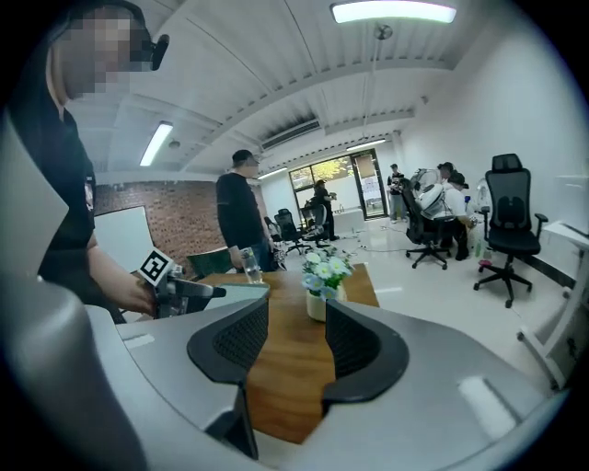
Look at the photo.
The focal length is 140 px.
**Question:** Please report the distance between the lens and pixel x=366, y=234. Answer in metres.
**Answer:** roughly 3.402 m

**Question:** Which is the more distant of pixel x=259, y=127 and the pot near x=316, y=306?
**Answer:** pixel x=259, y=127

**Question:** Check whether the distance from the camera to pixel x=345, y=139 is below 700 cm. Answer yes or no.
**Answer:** yes

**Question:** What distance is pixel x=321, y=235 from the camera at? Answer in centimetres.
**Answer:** roughly 271.0 cm

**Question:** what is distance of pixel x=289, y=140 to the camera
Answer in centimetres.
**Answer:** roughly 274.8 cm

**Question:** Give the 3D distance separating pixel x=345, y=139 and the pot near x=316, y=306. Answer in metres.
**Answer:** roughly 5.224 m

